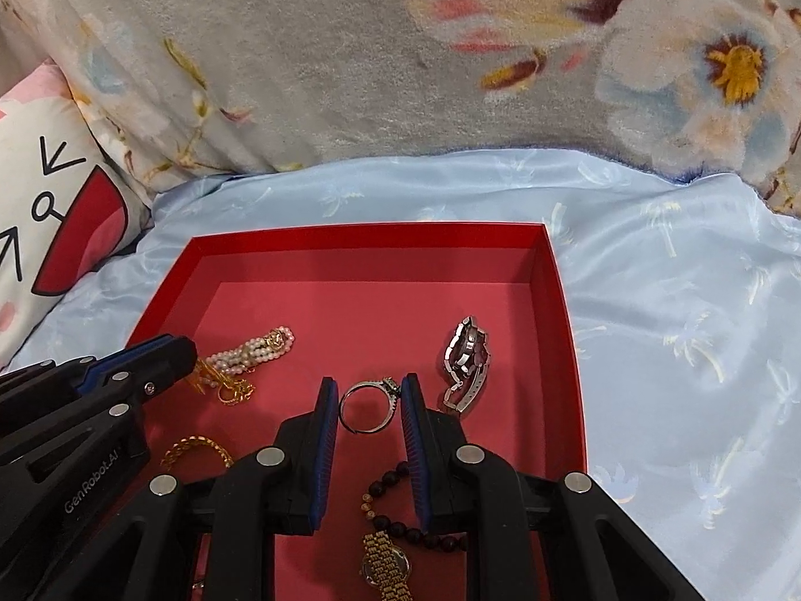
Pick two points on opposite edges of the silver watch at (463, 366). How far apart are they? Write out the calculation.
Physical span ≈ 2.4 cm
Opposite edges: (442, 361), (487, 372)
Apparent span = √((487 − 442)² + (372 − 361)²) = 46 px
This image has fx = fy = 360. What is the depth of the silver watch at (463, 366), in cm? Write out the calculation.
Depth = focal length × physical span / apparent span = 360 × 2.4 / 46 = 18.8 cm
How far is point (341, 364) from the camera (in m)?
0.205
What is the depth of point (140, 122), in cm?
32.9
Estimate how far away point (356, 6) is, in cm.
19.4
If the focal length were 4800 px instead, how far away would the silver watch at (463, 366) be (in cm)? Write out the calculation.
Depth = focal length × physical span / apparent span = 4800 × 2.4 / 46 = 250.4 cm
